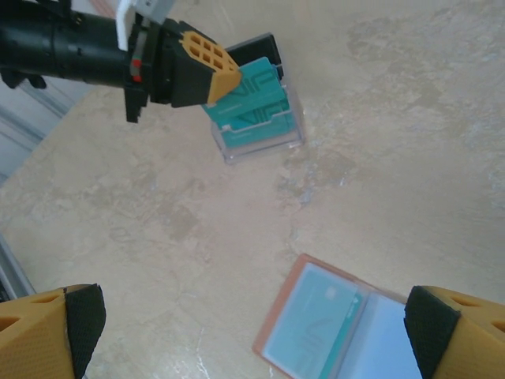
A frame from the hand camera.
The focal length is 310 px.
To get to the card holder at <387, 335>, must the credit card at <248, 87> move right or left in the picture? right
Would a rightward motion of the gripper carry it toward the teal card at <316, 315>? Yes
In the photo, which way is toward the credit card at <248, 87> for the gripper, vertically speaking? up
